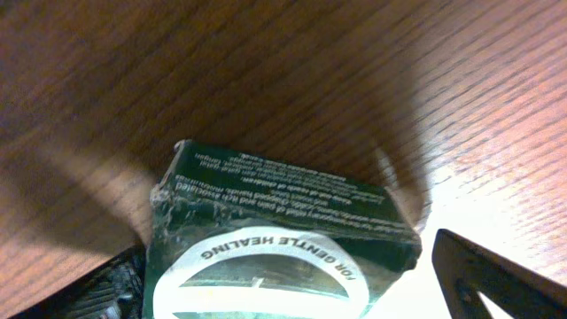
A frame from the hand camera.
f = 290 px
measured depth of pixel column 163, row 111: 7.4 cm
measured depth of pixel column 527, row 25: 7.0 cm
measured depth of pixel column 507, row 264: 6.9 cm
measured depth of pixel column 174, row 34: 6.6 cm
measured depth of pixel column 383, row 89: 7.5 cm
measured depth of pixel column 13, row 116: 7.2 cm
